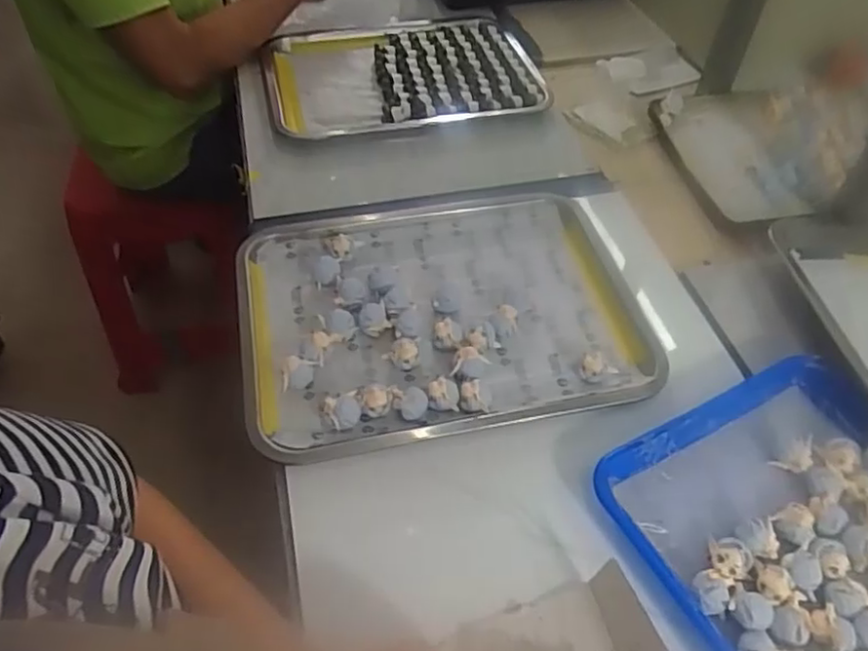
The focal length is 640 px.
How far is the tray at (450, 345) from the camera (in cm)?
60.2
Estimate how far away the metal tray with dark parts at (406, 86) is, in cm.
86.2
